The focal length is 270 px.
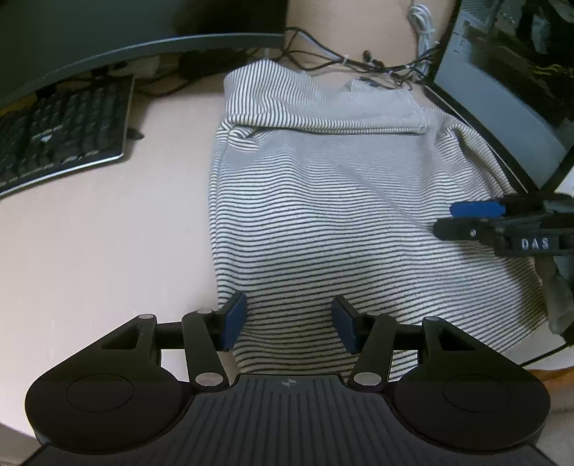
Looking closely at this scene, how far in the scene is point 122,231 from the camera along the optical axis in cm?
18.1

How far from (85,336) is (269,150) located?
21.1 centimetres

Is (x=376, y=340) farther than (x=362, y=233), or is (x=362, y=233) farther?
(x=362, y=233)

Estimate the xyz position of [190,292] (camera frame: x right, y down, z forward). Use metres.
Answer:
(-0.062, 0.035, 0.164)

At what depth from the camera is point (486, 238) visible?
16.0 centimetres

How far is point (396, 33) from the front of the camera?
0.397 m

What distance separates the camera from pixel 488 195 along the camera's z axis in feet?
0.798

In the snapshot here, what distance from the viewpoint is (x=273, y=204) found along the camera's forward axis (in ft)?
0.633

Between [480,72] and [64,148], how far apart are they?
60.8 cm

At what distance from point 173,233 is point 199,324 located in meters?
0.116

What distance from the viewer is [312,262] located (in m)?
0.174

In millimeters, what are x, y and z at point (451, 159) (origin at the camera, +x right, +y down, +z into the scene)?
(202, -96, 273)

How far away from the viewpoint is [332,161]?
24.2 cm

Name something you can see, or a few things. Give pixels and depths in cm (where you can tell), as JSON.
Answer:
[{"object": "dark computer case", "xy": [502, 118], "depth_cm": 29.9}, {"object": "desk", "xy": [108, 233], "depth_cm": 17.9}, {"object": "black-and-white striped shirt", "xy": [323, 215], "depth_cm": 19.4}, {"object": "black keyboard", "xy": [61, 133]}]

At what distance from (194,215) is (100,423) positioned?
0.579ft

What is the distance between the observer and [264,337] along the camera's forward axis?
14.4 cm

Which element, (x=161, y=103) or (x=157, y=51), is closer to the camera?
(x=157, y=51)

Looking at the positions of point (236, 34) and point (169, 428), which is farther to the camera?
point (236, 34)
